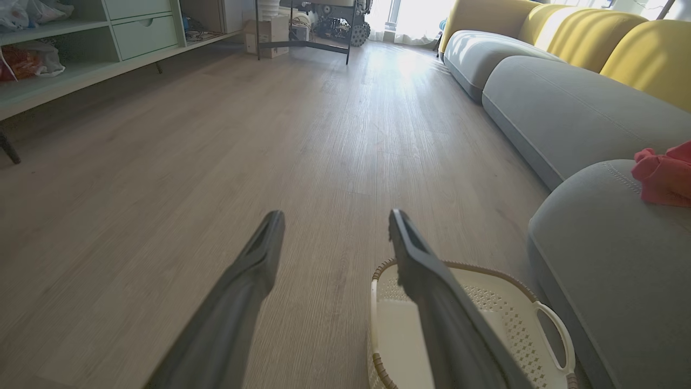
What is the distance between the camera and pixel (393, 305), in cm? Looks like 50.6 cm.
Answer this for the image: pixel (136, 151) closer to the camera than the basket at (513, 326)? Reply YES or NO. NO
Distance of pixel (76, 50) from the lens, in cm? The depth is 112.7 cm.
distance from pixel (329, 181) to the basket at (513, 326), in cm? It comes to 63.2 cm.
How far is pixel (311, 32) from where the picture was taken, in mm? Its depth is about 3321 mm.
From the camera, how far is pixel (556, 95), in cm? Roughly 100.7 cm from the viewpoint.
